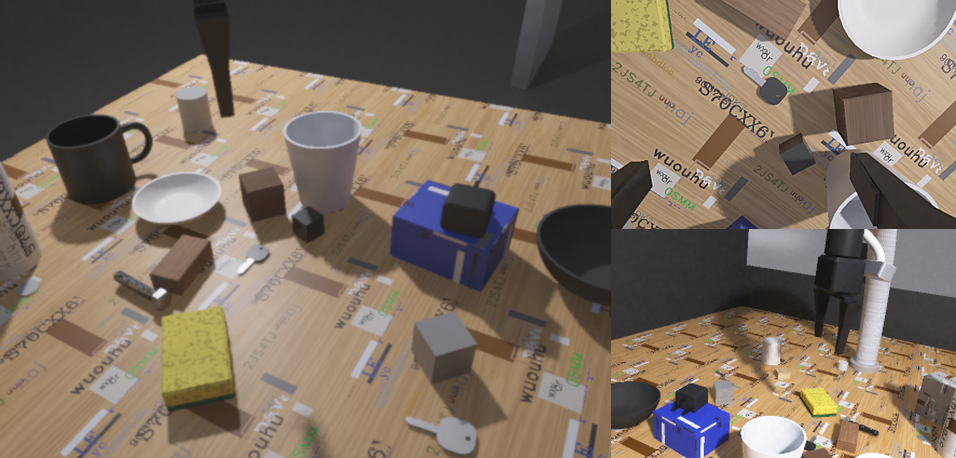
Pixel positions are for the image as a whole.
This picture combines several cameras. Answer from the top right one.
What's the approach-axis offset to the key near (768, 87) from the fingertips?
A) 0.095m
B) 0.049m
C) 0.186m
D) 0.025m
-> C)
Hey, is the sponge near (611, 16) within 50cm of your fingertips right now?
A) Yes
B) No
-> A)
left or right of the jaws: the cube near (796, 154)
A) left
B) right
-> B)
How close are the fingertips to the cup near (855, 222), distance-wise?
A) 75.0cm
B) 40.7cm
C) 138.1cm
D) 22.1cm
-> D)
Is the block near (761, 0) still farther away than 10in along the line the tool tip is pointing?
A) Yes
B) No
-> B)
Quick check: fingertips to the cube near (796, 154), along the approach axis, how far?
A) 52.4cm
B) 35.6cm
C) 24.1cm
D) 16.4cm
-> D)
